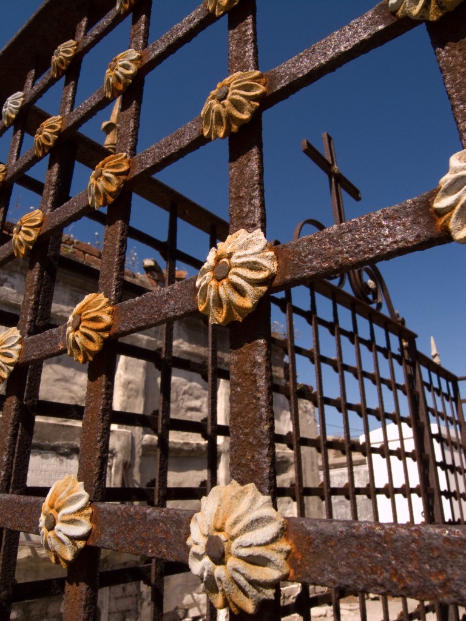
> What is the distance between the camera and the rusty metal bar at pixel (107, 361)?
around 21.2 inches
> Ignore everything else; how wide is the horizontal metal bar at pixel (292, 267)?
around 1.1 inches
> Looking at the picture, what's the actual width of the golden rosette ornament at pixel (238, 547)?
around 2.4 inches
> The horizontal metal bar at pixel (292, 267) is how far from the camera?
around 17.0 inches
